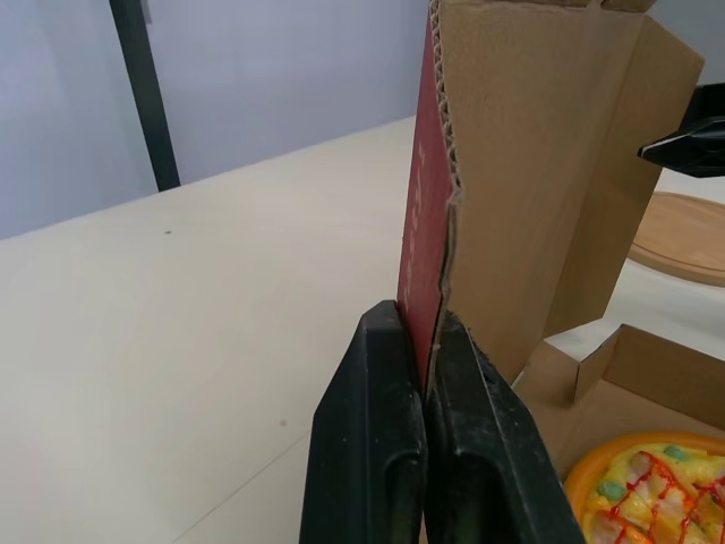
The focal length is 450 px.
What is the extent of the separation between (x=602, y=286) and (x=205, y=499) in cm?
27.4

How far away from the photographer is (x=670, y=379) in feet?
0.875

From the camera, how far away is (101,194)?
0.636 meters

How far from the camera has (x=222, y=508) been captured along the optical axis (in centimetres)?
22.7

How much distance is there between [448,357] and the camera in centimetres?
7.0

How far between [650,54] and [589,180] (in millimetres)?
63

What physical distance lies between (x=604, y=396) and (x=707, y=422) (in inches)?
2.32

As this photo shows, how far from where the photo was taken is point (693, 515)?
0.210m

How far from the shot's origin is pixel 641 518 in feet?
0.684

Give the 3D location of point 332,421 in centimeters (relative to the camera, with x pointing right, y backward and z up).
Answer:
(-0.4, -6.3, -2.1)

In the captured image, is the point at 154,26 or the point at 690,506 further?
the point at 154,26

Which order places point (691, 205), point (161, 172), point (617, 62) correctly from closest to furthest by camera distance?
point (617, 62) < point (691, 205) < point (161, 172)

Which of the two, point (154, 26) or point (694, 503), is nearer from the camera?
point (694, 503)

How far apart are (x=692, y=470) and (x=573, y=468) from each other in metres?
0.058

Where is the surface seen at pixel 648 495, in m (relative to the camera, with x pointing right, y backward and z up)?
(0.139, -0.216, -0.109)

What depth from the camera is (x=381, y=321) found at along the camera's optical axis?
3.13 inches

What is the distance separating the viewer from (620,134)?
231 millimetres

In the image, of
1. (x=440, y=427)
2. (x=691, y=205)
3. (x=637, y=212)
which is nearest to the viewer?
(x=440, y=427)

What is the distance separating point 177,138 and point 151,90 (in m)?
0.085

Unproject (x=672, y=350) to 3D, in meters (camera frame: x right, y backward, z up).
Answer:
(0.181, -0.259, -0.046)

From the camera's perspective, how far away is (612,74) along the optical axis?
197 millimetres

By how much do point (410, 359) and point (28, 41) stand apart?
0.659 m

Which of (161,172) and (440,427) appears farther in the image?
(161,172)
